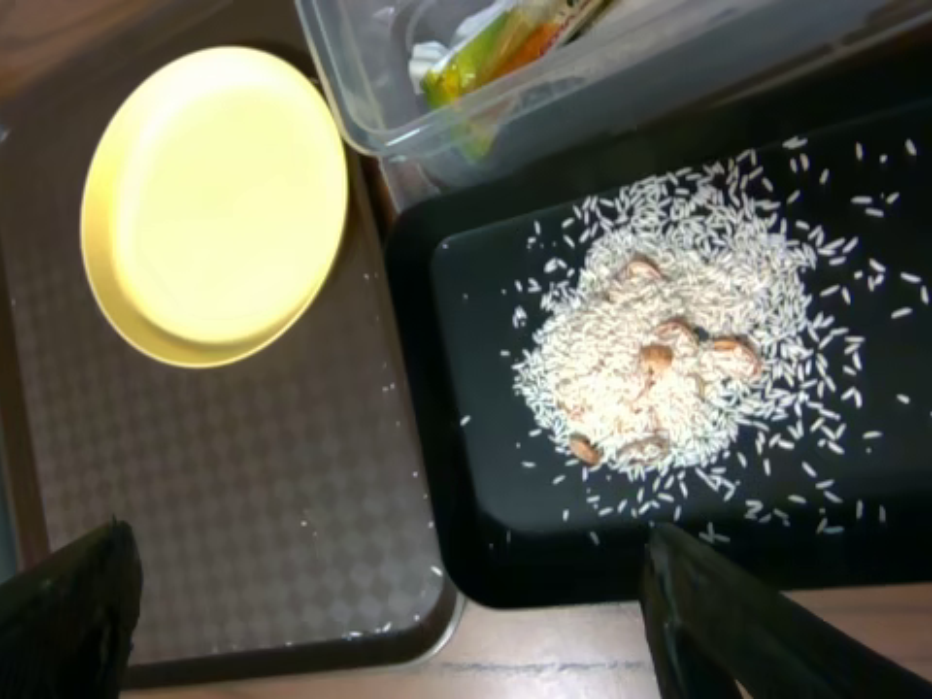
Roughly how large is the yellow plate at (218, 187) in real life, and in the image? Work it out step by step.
Real span ≈ 18.5 cm
Edges: (214, 49), (214, 366)
Span in the image = 366 − 49 = 317 px
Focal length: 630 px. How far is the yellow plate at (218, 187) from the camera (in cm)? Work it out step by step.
Depth = focal length × real span / span in the image = 630 × 18.5 / 317 = 36.8 cm
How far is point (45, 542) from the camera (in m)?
0.422
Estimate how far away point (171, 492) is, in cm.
38.5
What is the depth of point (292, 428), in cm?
35.5
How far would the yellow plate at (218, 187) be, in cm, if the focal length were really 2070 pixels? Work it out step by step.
Depth = focal length × real span / span in the image = 2070 × 18.5 / 317 = 120.8 cm
